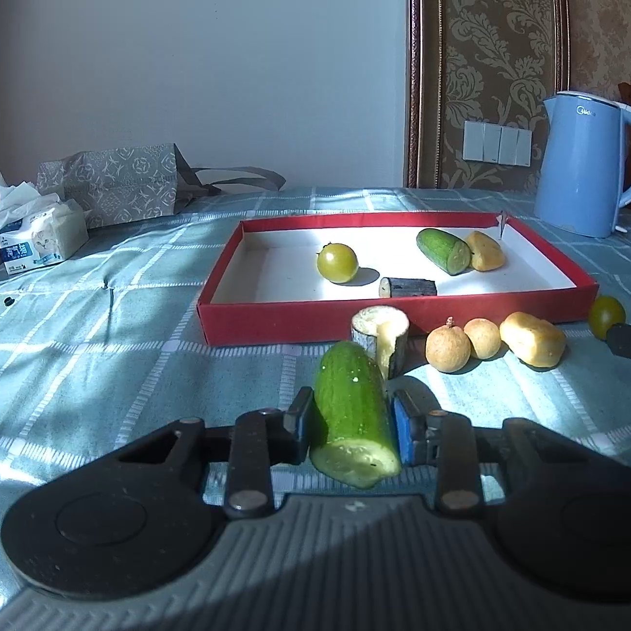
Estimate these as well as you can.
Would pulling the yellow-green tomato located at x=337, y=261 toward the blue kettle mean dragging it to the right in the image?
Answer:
yes
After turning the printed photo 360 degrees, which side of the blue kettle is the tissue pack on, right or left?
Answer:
left
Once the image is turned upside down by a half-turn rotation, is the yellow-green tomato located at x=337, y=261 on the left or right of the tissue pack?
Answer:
left
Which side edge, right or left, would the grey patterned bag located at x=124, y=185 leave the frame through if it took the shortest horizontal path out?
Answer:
left
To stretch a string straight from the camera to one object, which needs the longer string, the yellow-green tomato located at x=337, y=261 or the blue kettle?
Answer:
the blue kettle
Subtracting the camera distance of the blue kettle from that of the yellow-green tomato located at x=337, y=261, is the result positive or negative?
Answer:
negative
